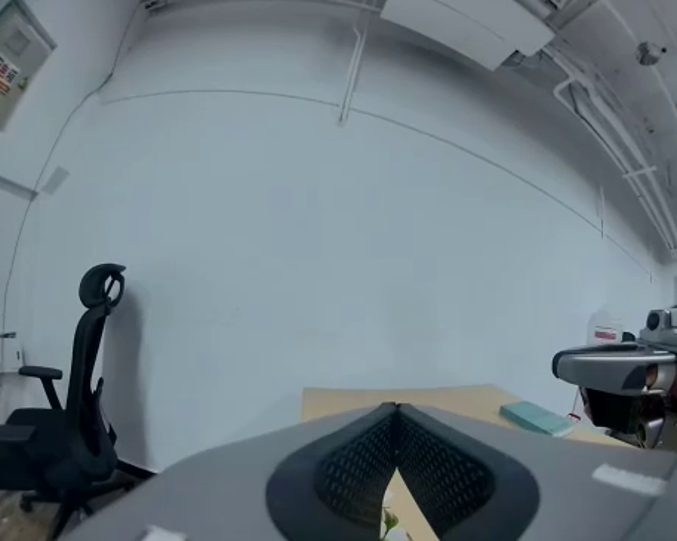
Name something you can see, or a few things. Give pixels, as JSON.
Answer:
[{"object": "plant", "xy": [391, 526]}]

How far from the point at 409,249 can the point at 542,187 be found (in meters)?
1.235

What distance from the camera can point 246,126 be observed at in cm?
101.0

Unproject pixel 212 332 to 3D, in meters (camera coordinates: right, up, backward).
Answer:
(-0.542, -0.246, -0.904)

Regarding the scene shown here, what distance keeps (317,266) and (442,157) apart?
0.881 metres

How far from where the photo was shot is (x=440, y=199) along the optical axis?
1.054 metres

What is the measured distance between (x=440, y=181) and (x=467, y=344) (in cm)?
87.8

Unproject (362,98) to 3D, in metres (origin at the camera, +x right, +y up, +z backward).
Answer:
(0.083, 0.934, -1.084)

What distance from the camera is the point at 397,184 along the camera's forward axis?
3.418ft

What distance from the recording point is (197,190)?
960mm

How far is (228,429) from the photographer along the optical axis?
85.7 cm

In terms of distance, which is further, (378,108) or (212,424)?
(378,108)

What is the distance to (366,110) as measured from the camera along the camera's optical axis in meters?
1.077

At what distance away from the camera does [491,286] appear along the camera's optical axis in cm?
103.1

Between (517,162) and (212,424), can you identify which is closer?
(212,424)

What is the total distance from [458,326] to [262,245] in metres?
0.995

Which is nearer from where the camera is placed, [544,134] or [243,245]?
[243,245]

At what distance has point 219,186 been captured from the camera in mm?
972
